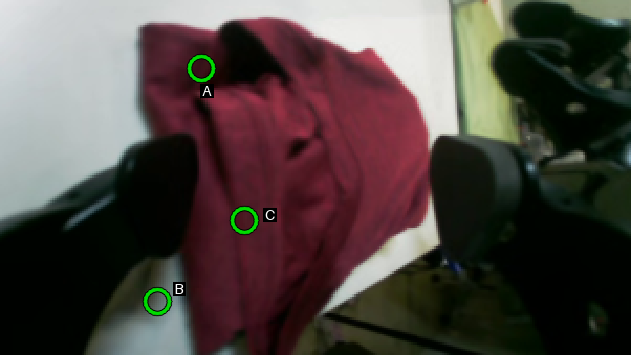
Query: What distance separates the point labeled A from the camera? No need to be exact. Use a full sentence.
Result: The camera is separated from the point labeled A by 6 inches.
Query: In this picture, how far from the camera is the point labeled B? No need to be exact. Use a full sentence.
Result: The point labeled B is at a depth of 5 inches.
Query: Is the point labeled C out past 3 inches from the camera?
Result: Yes.
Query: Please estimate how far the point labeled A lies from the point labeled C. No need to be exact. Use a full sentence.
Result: The actual distance between the point labeled A and the point labeled C is close to 3 inches.
